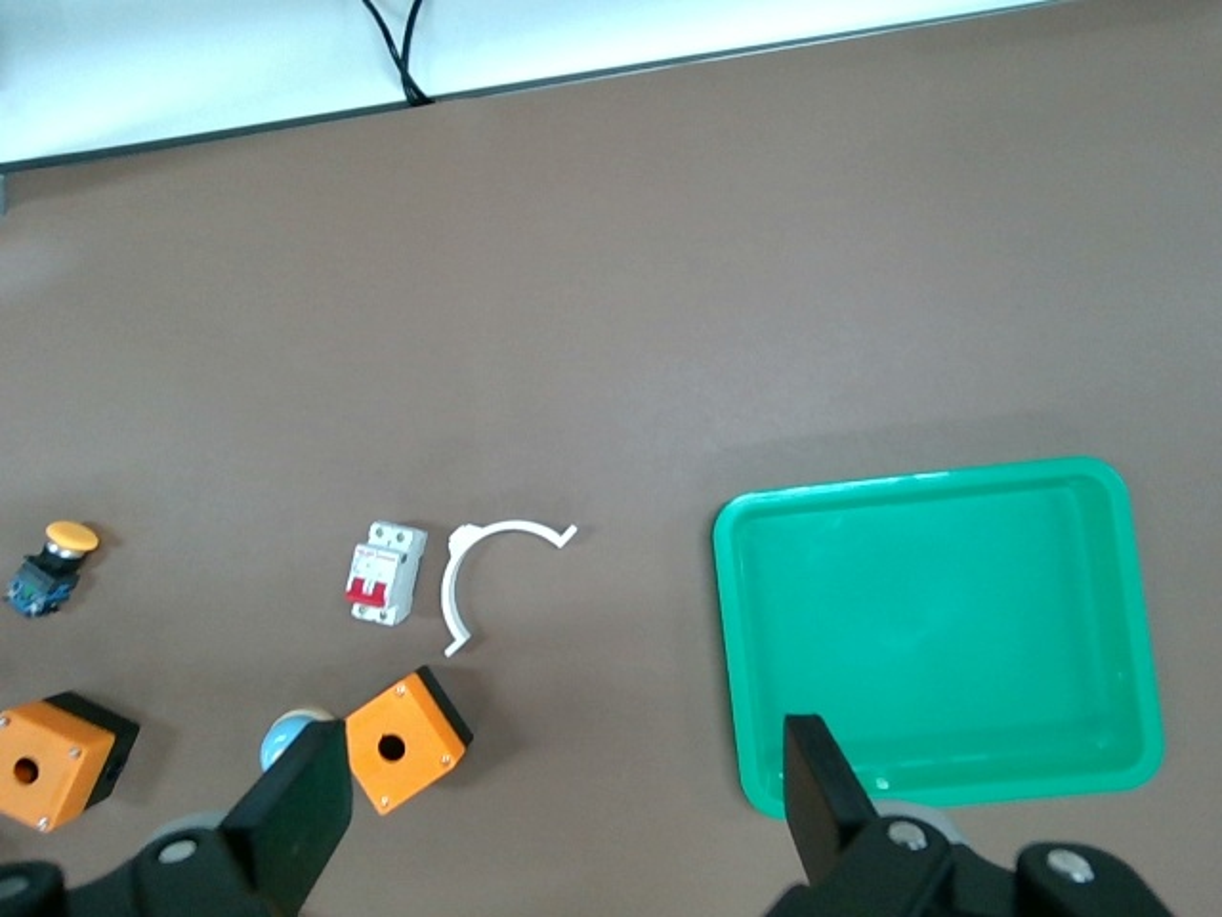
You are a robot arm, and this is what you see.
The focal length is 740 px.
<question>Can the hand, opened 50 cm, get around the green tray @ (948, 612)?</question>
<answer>yep</answer>
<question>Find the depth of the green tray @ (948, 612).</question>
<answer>I'd estimate 24.2 in.</answer>
